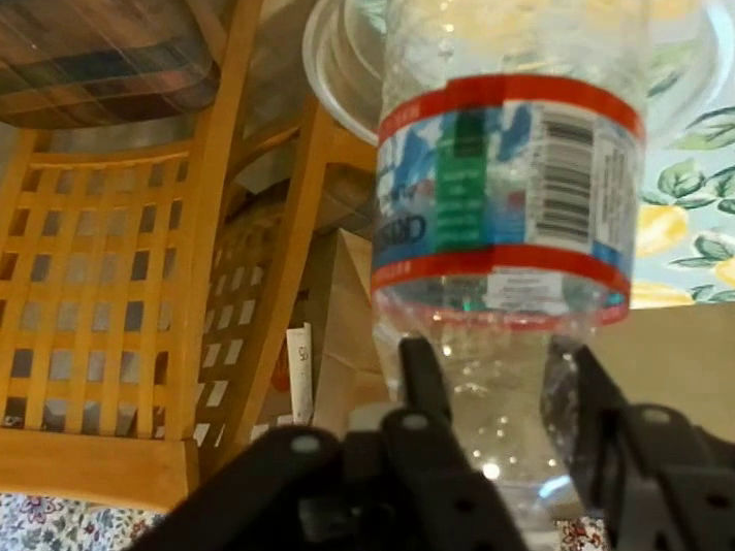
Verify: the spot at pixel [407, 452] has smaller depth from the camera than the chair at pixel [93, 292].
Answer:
yes
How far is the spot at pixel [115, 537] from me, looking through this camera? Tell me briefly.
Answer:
Around 1272mm.
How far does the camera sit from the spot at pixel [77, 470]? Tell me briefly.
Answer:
About 944mm.
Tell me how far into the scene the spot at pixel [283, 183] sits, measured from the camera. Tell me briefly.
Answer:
The spot at pixel [283, 183] sits about 1209mm away.
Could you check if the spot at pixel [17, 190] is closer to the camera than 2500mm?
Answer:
yes
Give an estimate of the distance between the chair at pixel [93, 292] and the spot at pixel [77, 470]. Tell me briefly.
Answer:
They're about 229mm apart.
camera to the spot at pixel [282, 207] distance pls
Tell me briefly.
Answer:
About 1163mm.
